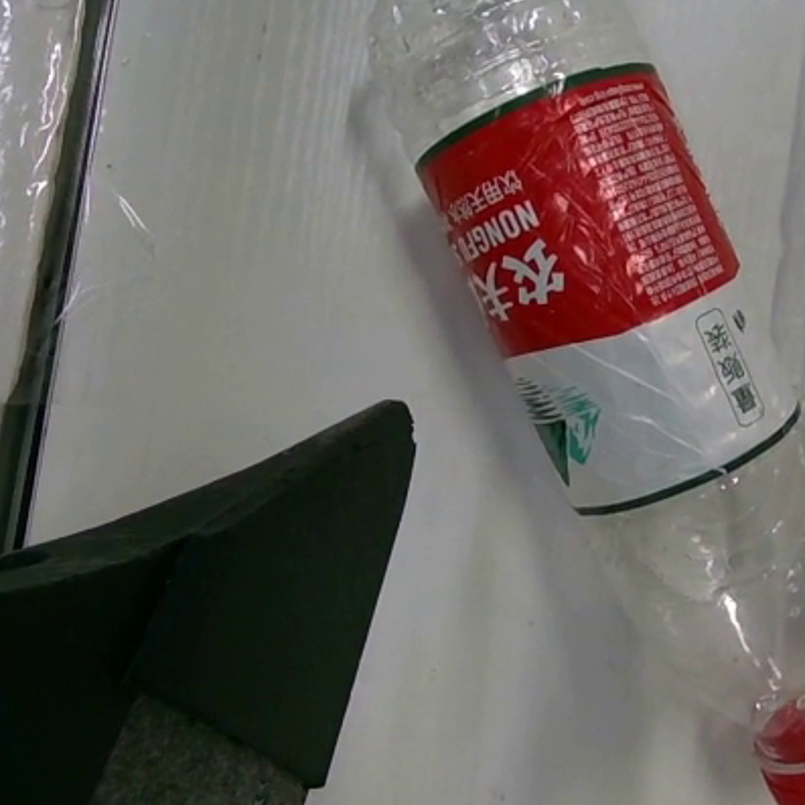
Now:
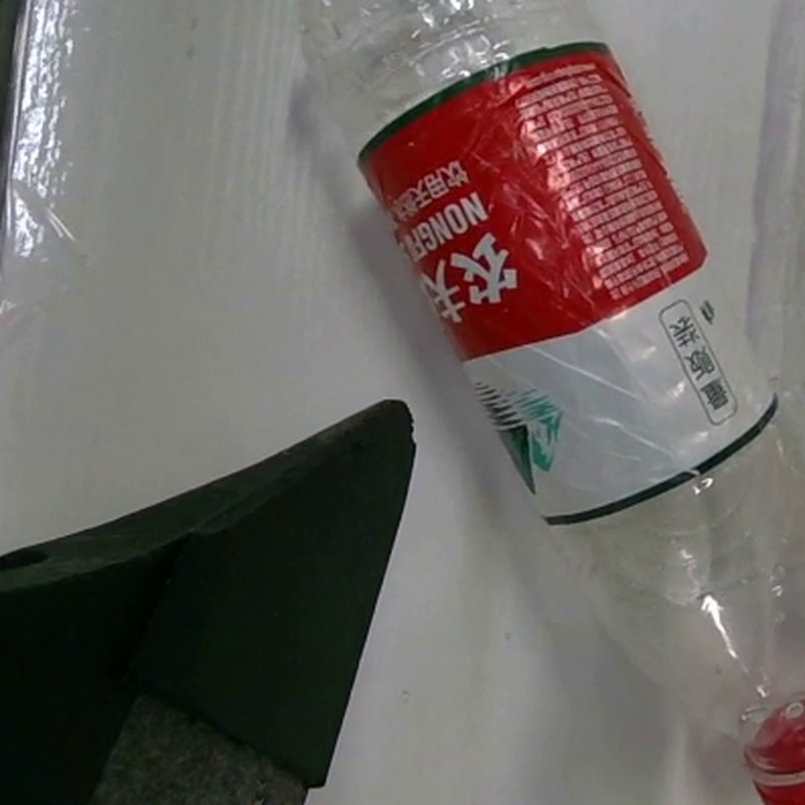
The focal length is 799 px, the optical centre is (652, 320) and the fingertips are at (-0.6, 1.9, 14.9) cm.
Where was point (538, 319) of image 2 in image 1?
[582, 321]
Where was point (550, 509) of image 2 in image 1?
[582, 501]
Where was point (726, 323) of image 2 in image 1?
[756, 332]
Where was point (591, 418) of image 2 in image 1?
[627, 416]
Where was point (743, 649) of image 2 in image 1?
[756, 644]
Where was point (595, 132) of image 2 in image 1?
[642, 148]
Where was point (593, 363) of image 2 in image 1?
[631, 364]
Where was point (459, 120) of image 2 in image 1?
[516, 132]
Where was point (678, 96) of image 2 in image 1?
[713, 113]
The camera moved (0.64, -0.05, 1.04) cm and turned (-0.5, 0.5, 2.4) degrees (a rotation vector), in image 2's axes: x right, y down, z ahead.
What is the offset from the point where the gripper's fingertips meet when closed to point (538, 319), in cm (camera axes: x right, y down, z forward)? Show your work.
In image 1: (582, 321)
Lens distortion: small
Corrected for the turn = (582, 321) rotated by (0.5, -0.5, -2.4) degrees = (575, 317)
Parallax in x = 575 - 538 = 37 px
Pixels from centre = 575 - 652 = -77 px
Depth = (focal length * move right - pixels from centre * move ahead) / parallax = (799 * 0.64 - (-77) * 1.04) / 37 = (511.36 - (-80.08)) / 37 = 591.44 / 37 = 16.0 cm
Right of the camera = (x - centre x) * depth / focal length = (538 - 652) * 16.0 / 799 = -2.3 cm
Down from the camera = (y - centre y) * depth / focal length = (319 - 320) * 16.0 / 799 = 0.0 cm
Offset = (right, down, depth) - fingertips = (-2.3, 0.0, 16.0) - (-0.6, 1.9, 14.9) = (-1.7, -1.9, 1.1) cm
Would closing now pinch that exact spot? no
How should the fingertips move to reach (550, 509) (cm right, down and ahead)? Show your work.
In image 1: (582, 501)
Lens distortion: small
Corrected for the turn = (582, 501) rotated by (0.5, -0.5, -2.4) degrees = (583, 497)
Parallax in x = 583 - 550 = 33 px
Pixels from centre = 583 - 652 = -69 px
Depth = (focal length * move right - pixels from centre * move ahead) / parallax = (799 * 0.64 - (-69) * 1.04) / 33 = (511.36 - (-71.76)) / 33 = 583.12 / 33 = 17.7 cm
Right of the camera = (x - centre x) * depth / focal length = (550 - 652) * 17.7 / 799 = -2.3 cm
Down from the camera = (y - centre y) * depth / focal length = (509 - 320) * 17.7 / 799 = 4.2 cm
Offset = (right, down, depth) - fingertips = (-2.3, 4.2, 17.7) - (-0.6, 1.9, 14.9) = (-1.7, 2.3, 2.8) cm
Would closing now pinch that exact spot? no
